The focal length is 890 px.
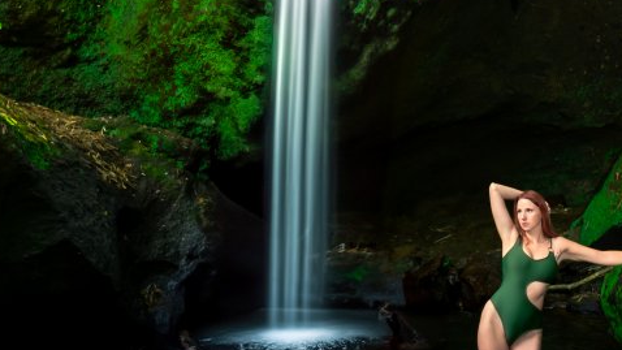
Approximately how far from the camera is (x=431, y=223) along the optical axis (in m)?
11.4

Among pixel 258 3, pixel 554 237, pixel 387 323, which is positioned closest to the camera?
pixel 554 237

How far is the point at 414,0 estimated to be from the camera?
9205 millimetres

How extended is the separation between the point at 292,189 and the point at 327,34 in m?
1.72

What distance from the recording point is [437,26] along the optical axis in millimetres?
9759

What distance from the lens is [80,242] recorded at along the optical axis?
741 centimetres

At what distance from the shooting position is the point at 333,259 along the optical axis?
429 inches

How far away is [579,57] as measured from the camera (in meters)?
10.7

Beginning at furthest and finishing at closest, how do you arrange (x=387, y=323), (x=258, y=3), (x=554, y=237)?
(x=258, y=3) > (x=387, y=323) > (x=554, y=237)

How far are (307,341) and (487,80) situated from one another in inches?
173

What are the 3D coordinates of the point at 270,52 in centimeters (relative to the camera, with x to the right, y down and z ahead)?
(-43, -132, 971)

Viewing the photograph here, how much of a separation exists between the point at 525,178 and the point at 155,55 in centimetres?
482

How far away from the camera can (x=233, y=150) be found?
995cm

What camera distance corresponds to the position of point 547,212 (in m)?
6.37

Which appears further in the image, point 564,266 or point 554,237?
point 564,266

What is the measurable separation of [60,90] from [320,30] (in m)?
2.98

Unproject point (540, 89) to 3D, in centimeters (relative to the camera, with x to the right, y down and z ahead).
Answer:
(284, -106, 1079)

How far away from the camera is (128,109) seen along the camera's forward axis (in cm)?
1015

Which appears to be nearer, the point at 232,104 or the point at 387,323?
the point at 387,323

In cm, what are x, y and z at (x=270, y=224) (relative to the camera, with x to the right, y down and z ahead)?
(-44, 55, 986)

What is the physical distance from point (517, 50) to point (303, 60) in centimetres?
281

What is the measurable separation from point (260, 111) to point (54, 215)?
10.1 ft

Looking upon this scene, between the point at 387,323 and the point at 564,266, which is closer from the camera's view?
the point at 387,323
